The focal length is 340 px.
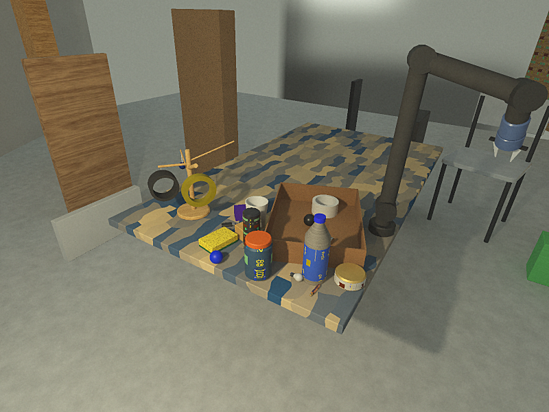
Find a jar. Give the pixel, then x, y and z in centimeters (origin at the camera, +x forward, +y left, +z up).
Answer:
[258, 255], at (89.6, 4.2, -13.1)

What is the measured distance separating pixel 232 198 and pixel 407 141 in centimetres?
68.9

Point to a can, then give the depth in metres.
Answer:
(350, 277), 0.918 metres

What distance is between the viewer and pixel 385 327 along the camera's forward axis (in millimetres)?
1586

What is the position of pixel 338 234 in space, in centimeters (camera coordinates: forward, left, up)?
(115.5, -21.8, -9.7)

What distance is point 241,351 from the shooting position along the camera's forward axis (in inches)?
57.09

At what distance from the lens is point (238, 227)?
1.10 meters

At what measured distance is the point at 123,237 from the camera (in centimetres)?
216.1

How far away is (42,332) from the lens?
1510 millimetres

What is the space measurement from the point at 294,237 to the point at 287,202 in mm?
249

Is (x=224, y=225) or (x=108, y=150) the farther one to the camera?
(x=108, y=150)

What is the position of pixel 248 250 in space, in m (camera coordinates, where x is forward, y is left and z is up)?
(0.899, 0.068, -0.119)

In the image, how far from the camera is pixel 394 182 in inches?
42.15

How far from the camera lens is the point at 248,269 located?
0.93 meters

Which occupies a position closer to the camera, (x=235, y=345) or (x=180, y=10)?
(x=235, y=345)

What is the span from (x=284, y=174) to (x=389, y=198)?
601 mm

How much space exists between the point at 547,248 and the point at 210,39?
2.38 meters

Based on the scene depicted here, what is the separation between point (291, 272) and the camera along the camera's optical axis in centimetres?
95.5

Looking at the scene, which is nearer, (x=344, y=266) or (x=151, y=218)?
(x=344, y=266)
